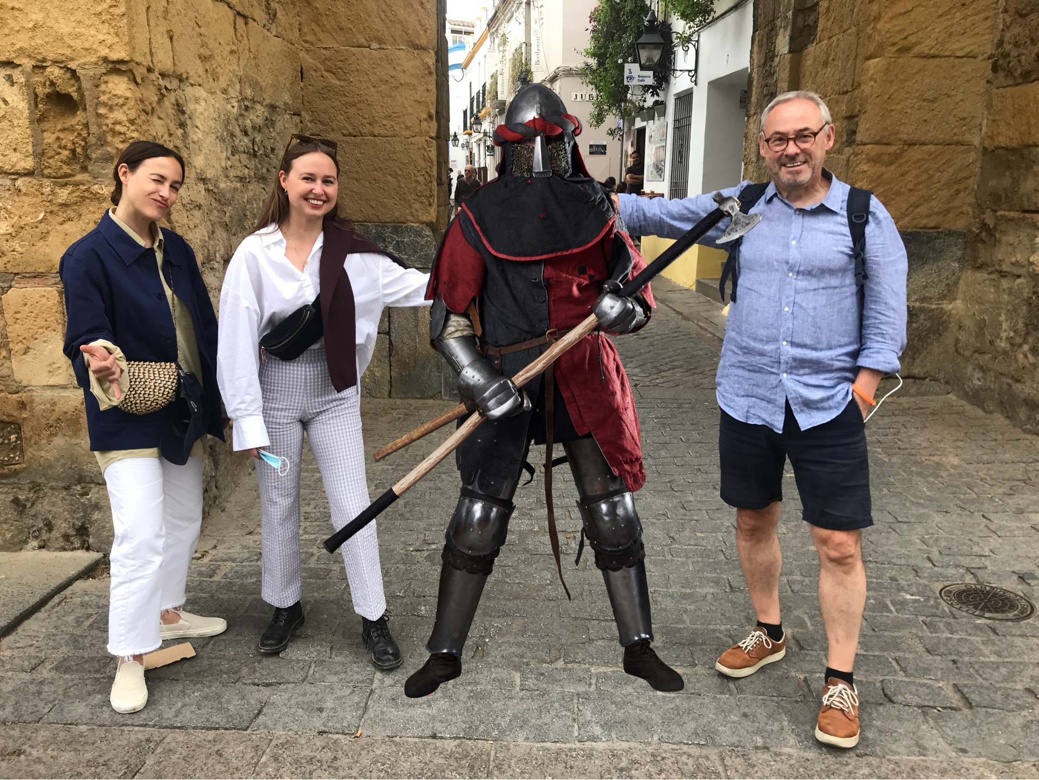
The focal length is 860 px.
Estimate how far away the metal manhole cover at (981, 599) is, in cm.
340.4
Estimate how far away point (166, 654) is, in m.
2.979
